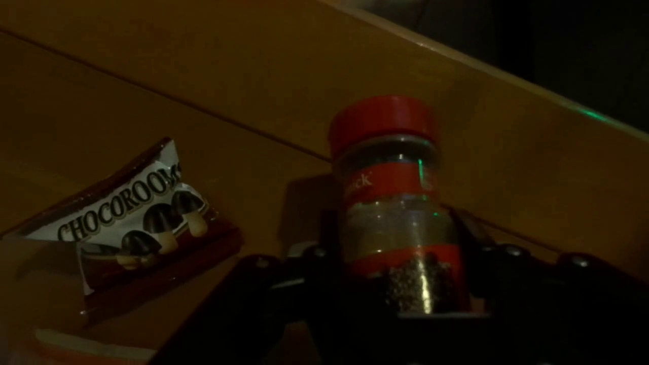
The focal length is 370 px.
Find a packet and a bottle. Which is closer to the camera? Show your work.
Packet: at (149, 234), depth ≈ 20.1 cm
Bottle: at (397, 231), depth ≈ 13.5 cm
Comparison: 13.5 < 20.1
Closer to the camera: bottle
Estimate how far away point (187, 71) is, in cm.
21.5
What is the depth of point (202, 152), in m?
0.225
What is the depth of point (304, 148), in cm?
22.4
